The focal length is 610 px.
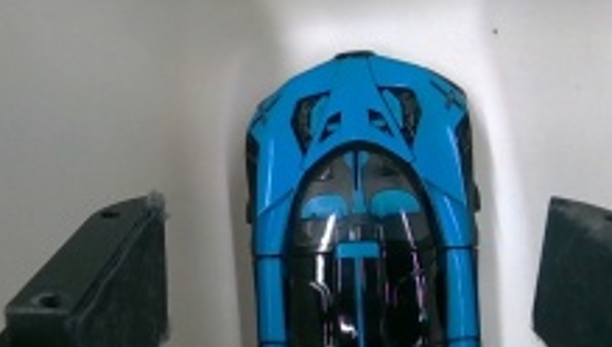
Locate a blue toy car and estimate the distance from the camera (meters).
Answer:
(359, 317), 0.163 meters

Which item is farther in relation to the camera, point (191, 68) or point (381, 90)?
point (191, 68)

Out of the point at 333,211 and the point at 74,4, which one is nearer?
the point at 333,211

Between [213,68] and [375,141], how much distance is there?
73 mm

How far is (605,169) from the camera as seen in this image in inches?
7.45

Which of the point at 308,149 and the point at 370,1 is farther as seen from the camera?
the point at 370,1

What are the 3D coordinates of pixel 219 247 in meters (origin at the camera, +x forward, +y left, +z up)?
(0.206, 0.030, -0.025)

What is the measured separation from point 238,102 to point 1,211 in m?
0.10

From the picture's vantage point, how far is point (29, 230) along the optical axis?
220 mm

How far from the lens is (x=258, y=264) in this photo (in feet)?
0.58

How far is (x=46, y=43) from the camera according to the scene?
0.758 ft

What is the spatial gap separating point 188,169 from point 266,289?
6.1 cm

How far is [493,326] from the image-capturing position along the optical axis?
187 mm

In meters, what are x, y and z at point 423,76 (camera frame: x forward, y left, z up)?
(0.185, -0.035, 0.029)

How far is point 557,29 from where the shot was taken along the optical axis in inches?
7.83

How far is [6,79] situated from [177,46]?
70mm

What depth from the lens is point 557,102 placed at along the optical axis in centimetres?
19.5

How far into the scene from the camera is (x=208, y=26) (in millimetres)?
221
